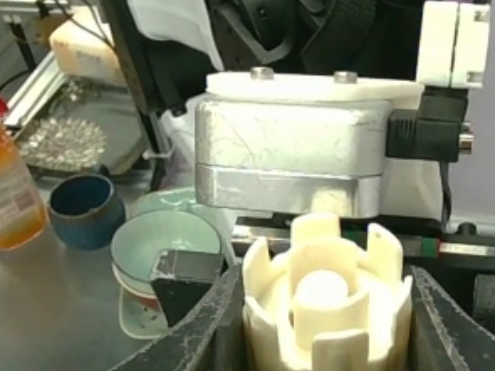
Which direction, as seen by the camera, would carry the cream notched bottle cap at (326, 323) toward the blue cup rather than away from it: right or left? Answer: left
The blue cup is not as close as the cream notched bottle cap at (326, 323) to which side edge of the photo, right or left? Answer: right
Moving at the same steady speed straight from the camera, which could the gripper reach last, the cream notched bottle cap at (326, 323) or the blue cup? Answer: the blue cup
